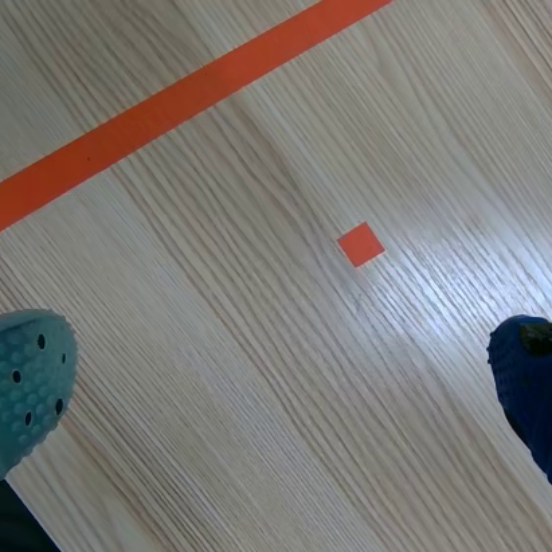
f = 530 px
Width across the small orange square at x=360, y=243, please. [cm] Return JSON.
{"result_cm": 2.1}

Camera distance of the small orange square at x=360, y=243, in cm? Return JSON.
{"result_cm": 29.3}

